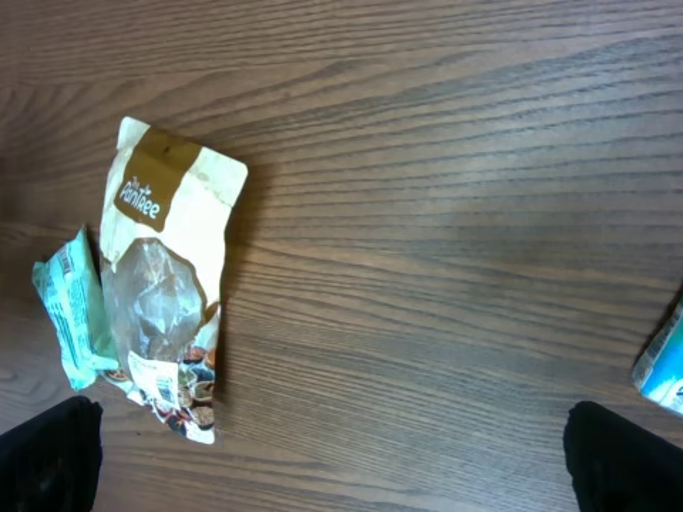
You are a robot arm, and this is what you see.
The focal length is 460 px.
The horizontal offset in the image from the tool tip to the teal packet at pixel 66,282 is 0.24 meters to the left.
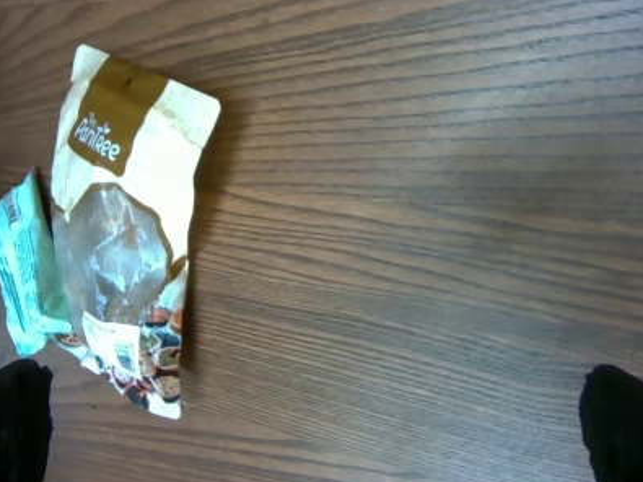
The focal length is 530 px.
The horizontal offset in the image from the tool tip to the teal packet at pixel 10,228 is 0.24 meters to the left.
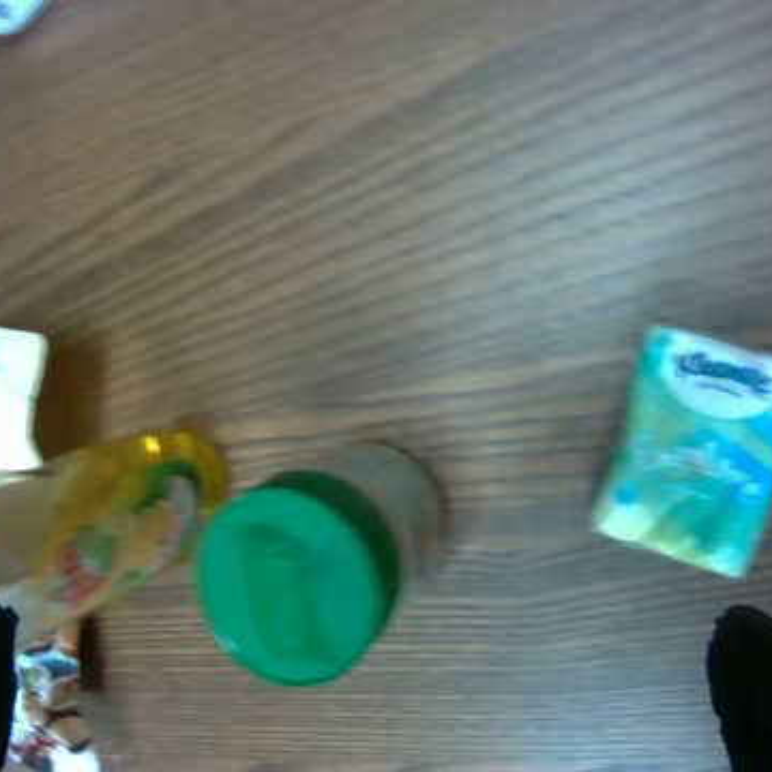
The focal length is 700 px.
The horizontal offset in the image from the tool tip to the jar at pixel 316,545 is 0.02 meters to the left.
